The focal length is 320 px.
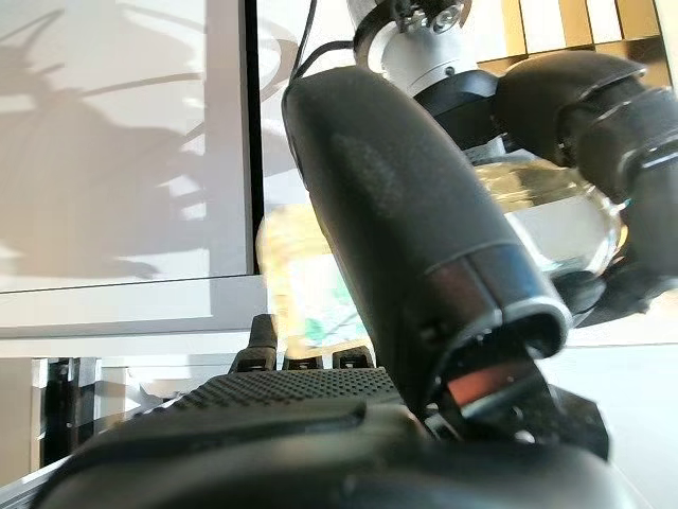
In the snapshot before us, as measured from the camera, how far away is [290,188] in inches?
11.32

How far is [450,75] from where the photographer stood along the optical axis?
181 mm

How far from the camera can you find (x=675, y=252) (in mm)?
117

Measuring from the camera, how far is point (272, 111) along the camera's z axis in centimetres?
29.6
